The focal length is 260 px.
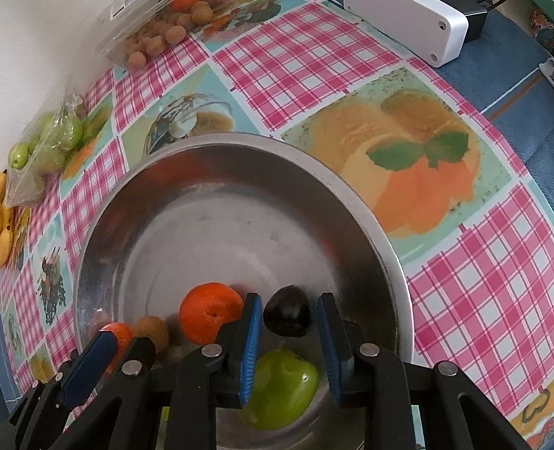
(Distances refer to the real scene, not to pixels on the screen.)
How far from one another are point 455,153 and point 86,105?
0.47 meters

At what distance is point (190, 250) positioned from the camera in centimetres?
17.5

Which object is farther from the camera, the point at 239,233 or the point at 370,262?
the point at 239,233

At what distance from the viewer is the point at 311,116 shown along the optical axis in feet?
0.56

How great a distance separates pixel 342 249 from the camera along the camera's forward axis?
5.20 inches

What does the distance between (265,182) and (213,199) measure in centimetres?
4.2

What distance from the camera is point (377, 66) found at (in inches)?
6.55

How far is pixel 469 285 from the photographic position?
4.60 inches

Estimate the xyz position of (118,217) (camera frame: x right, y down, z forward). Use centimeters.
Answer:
(-12.1, -0.7, 17.5)

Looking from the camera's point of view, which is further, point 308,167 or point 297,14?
point 297,14

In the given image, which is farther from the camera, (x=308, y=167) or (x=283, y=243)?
(x=283, y=243)

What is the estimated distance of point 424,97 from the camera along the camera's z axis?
149 millimetres

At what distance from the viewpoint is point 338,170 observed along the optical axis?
15.7cm

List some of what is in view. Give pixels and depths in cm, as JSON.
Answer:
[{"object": "steel bowl", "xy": [374, 221], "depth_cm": 11.1}, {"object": "green fruit", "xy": [282, 388], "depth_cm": 10.7}, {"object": "dark plum", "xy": [287, 311], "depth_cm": 12.1}]

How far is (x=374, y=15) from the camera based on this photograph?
163 millimetres

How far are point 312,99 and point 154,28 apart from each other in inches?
9.33

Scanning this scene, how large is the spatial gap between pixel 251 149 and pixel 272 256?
0.06 metres

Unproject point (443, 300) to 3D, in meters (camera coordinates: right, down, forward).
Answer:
(0.093, 0.041, 0.120)
